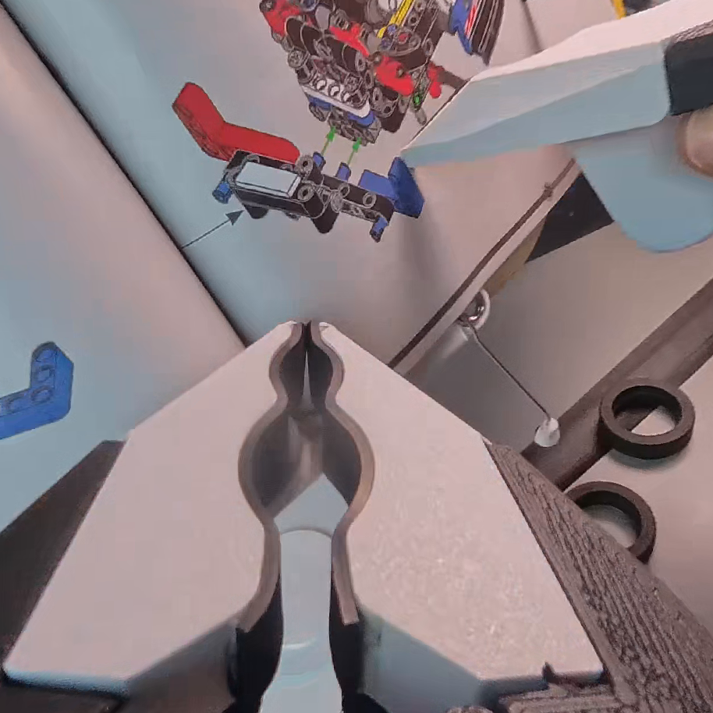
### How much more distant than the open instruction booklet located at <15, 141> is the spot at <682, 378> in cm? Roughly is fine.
22cm

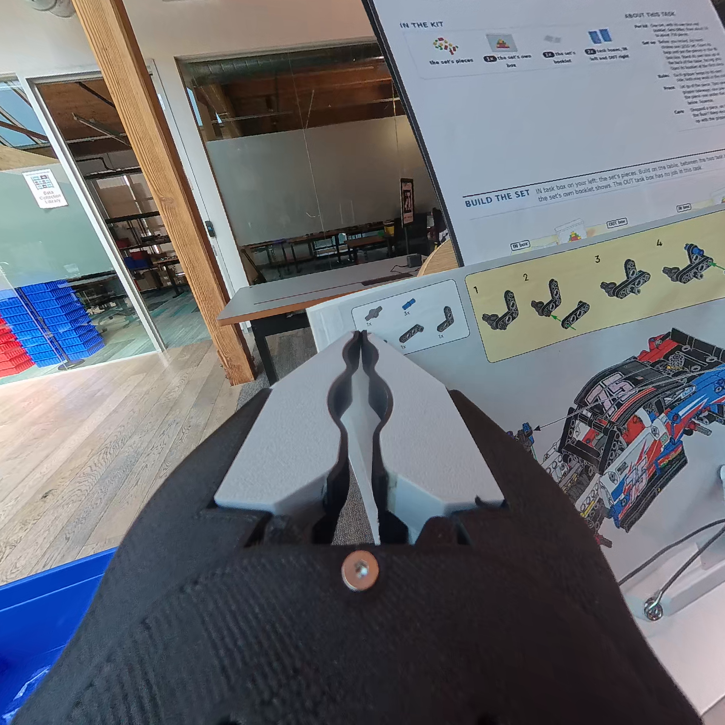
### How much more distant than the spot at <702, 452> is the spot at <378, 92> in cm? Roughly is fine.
275cm

